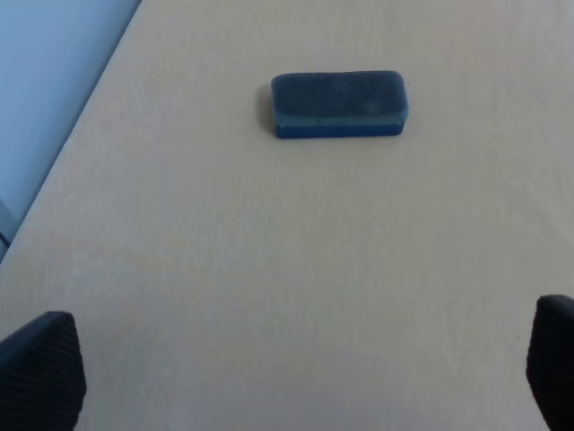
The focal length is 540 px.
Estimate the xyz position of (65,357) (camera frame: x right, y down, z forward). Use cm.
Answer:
(-4.5, 2.9, 11.2)

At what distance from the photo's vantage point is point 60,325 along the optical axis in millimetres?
110

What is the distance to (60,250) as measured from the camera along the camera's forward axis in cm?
36.4

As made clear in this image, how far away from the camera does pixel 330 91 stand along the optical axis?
420mm

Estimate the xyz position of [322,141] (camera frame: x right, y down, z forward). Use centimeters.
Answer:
(2.9, -6.0, 41.6)

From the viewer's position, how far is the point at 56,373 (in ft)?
0.353

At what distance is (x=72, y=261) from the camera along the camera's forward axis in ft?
1.178

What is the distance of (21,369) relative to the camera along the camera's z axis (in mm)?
95

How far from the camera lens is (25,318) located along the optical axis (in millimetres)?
336

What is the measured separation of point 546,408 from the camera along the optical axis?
0.377 ft

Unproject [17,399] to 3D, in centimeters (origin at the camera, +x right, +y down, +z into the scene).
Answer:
(-4.6, 3.1, 9.4)

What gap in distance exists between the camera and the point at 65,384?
112 mm
